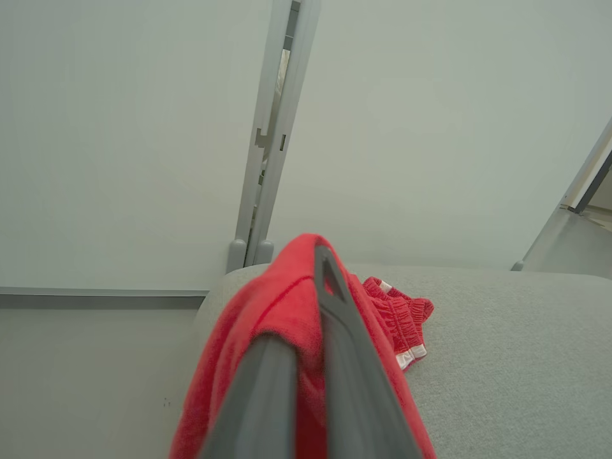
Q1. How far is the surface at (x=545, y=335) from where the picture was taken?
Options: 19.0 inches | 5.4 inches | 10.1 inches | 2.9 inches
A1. 19.0 inches

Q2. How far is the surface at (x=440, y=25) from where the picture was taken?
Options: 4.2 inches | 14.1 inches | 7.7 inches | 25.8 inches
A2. 25.8 inches

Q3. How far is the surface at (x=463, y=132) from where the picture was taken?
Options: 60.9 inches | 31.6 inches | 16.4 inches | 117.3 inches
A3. 31.6 inches

